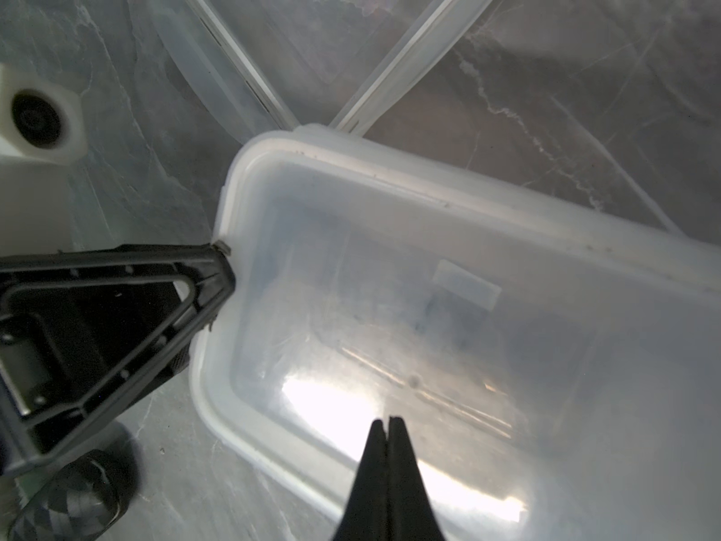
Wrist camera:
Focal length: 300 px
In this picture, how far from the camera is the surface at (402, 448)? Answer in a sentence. It's about 7.5 centimeters away.
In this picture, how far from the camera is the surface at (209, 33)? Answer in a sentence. It's about 20.4 centimeters away.
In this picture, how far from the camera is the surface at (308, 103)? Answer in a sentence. It's about 18.2 centimeters away.
